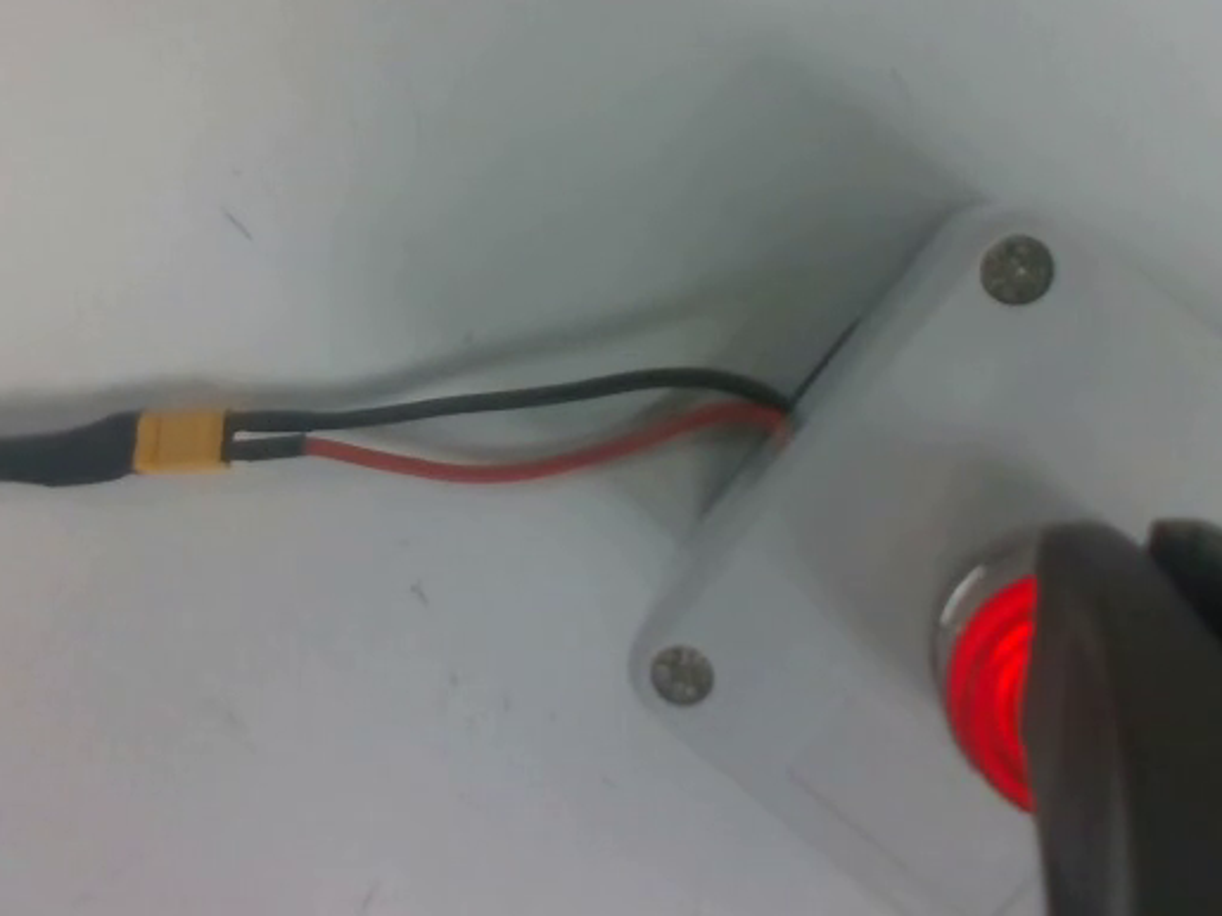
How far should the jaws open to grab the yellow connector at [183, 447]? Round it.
0.01m
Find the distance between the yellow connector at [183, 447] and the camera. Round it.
0.25m
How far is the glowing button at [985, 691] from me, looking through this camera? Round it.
0.15m
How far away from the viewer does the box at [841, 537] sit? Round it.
0.16m
